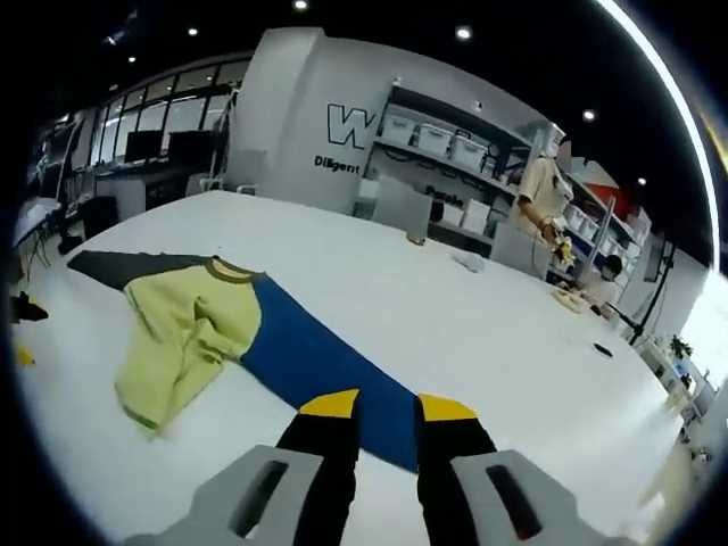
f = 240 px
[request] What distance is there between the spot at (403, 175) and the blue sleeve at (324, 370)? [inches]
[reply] Just about 99.5 in.
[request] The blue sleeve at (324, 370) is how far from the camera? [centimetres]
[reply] Its depth is about 28.2 cm.
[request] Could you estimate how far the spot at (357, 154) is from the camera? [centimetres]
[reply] 230.6 cm.
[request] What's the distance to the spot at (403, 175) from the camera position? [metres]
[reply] Somewhere near 2.423 m.
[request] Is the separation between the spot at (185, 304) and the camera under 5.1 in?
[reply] no
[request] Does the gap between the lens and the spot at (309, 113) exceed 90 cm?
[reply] yes
